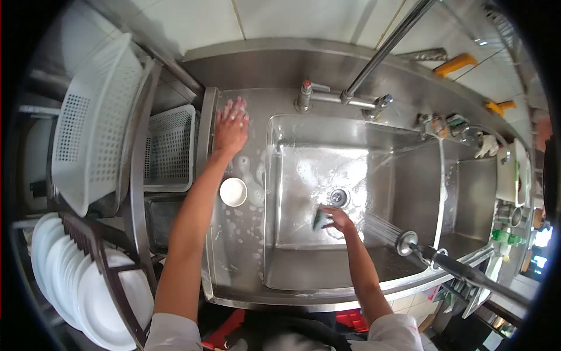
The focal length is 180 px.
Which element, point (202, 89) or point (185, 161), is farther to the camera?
point (185, 161)

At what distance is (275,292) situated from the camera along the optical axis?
62.2 centimetres

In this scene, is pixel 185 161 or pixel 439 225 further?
pixel 185 161

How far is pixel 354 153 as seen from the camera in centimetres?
84.6

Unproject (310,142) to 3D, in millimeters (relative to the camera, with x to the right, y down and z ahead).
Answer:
(127, -185, 845)

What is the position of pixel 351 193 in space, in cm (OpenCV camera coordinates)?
(33.3, 6.3, 84.7)

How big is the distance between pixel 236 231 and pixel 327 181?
51.1 cm

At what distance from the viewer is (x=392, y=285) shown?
491 millimetres

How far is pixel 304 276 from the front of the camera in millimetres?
833

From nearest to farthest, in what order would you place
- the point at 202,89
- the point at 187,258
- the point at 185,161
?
the point at 187,258 < the point at 202,89 < the point at 185,161

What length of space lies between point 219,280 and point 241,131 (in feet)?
1.497

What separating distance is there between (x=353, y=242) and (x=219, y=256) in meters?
0.413

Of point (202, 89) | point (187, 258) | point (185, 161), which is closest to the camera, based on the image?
point (187, 258)

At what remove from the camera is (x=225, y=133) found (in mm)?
434

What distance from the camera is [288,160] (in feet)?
2.771

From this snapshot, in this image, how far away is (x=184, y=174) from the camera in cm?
66.4

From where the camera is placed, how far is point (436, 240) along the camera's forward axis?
0.463 metres

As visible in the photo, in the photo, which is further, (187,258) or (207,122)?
(207,122)

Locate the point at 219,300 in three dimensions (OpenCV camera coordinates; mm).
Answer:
(-202, 373, 444)

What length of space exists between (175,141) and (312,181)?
647 mm

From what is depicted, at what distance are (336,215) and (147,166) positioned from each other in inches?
32.82

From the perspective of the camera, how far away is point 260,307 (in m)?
0.445

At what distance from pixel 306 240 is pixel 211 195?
0.608 m
